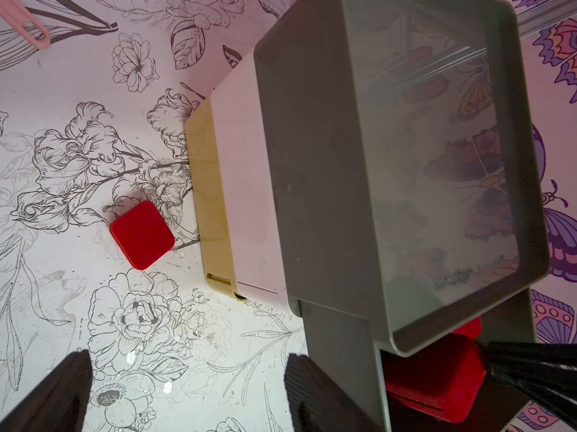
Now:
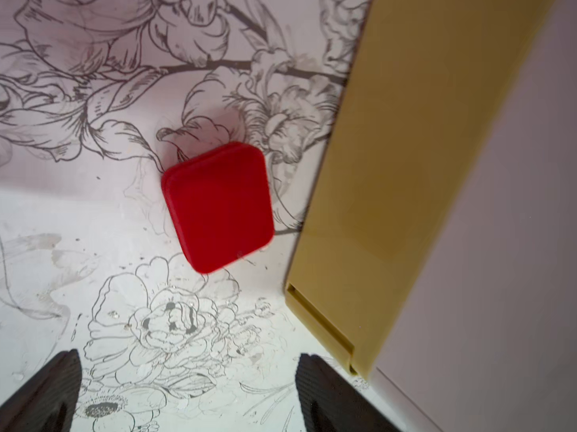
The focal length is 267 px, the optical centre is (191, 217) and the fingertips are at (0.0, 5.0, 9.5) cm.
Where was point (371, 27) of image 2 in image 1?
[189, 139]
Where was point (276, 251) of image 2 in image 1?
[191, 255]
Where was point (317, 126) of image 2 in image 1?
[184, 185]
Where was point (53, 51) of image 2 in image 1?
[51, 189]
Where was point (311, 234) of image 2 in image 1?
[207, 240]
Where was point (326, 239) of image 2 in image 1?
[218, 241]
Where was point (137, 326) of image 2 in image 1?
[118, 322]
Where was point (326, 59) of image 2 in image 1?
[175, 156]
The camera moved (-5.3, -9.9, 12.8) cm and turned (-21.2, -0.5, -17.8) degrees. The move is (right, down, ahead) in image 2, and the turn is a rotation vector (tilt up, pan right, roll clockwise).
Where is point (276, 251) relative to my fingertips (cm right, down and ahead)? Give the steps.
Same point in image 1: (191, 255)
Lens distortion: small
With the camera's turn undone = (191, 255) rotated by (21.2, 0.5, 17.8) degrees = (197, 155)
Shift in y = 155 - 251 = -96 px
Pixels from centre = 155 - 217 = -62 px
Depth = (focal length × move down - pixels from centre × move ahead) / shift = (267 × (-9.9) - (-62) × 12.8) / (-96) = (-2643.3 - (-793.6)) / (-96) = -1849.7 / (-96) = 19.3 cm
Right of the camera ≈ 6.2 cm
Down from the camera ≈ 2.3 cm
From the fingertips = (right, down, depth) - fingertips = (6.2, 2.3, 19.3) - (0.0, 5.0, 9.5) = (6.2, -2.7, 9.8) cm
Is that point where the fingertips would close? no
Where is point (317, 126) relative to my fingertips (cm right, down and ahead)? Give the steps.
Same point in image 1: (184, 185)
Lens distortion: small
With the camera's turn undone = (184, 185) rotated by (21.2, 0.5, 17.8) degrees = (214, 76)
Shift in x = 214 - 317 = -103 px
Pixels from centre = 214 - 191 = 23 px
Depth = (focal length × move right - pixels from centre × move ahead) / shift = (267 × (-5.3) - 23 × 12.8) / (-103) = (-1415.1 - 294.4) / (-103) = -1709.5 / (-103) = 16.6 cm
Right of the camera ≈ 7.9 cm
Down from the camera ≈ -5.3 cm
From the fingertips = (right, down, depth) - fingertips = (7.9, -5.3, 16.6) - (0.0, 5.0, 9.5) = (7.9, -10.3, 7.1) cm
Is that point where the fingertips would close? no
